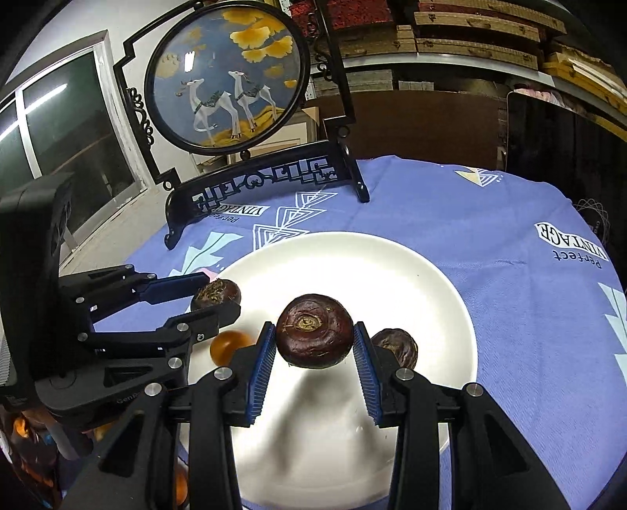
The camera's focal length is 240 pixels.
<question>Between the brown fruit near (314, 332) and the spot at pixel (309, 64), which is nearer the lens?</question>
<answer>The brown fruit near (314, 332).</answer>
<question>Which of the spot at pixel (297, 67) and the spot at pixel (462, 108) is at the greater distance from the camera?</question>
<answer>The spot at pixel (462, 108).</answer>
<question>the depth at the spot at pixel (275, 227)?</question>
<answer>0.368 m.</answer>
<question>If you measured straight from the spot at pixel (309, 64) to the brown fruit near (314, 332) with a ruler, what would you get?</question>
<answer>0.389 m.</answer>
<question>What distance is the spot at pixel (292, 125) from the camera at?</question>
<answer>1.043 m.</answer>
